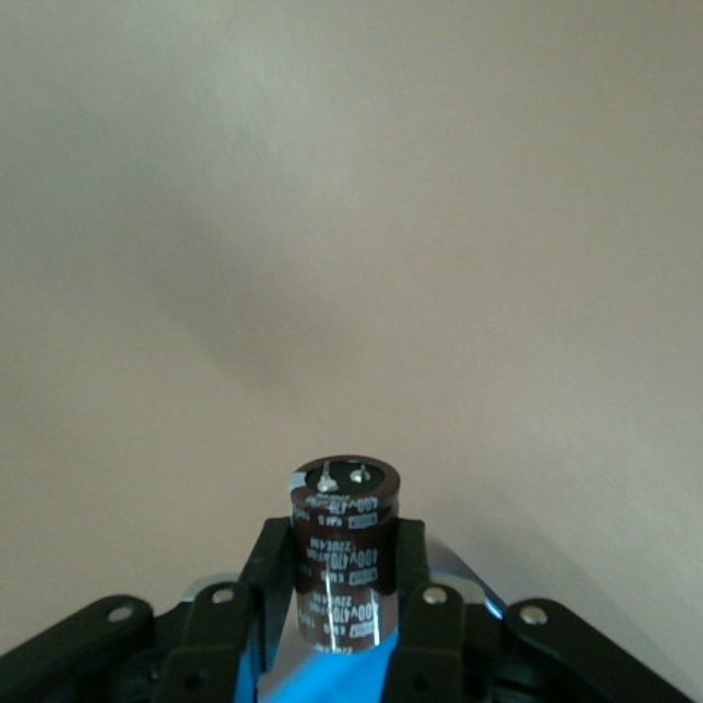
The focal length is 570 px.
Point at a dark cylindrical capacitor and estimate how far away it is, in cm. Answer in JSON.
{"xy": [346, 497], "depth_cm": 14.5}
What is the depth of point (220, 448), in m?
0.325
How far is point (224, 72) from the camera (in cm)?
30.7
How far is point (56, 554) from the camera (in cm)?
33.7
